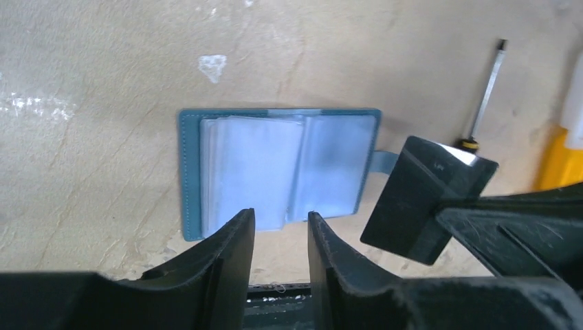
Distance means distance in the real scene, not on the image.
pixel (9, 158) to pixel (137, 196) dist	6.6 cm
farther target (pixel (96, 84), pixel (533, 69))	pixel (533, 69)
pixel (543, 31) depth from viewpoint	29.4 cm
